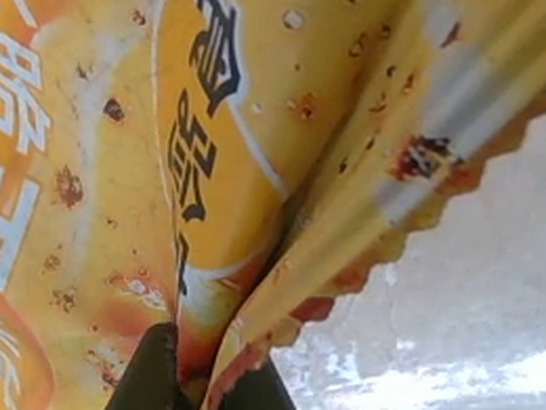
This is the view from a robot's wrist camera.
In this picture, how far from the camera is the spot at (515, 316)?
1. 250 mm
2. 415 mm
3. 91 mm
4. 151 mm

1

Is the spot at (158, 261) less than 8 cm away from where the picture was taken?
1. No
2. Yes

1

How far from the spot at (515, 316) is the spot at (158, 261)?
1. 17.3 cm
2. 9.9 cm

1

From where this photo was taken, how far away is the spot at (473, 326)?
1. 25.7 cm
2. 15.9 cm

1

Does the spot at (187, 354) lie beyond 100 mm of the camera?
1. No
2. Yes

1

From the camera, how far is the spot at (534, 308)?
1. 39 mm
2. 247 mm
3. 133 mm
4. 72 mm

2

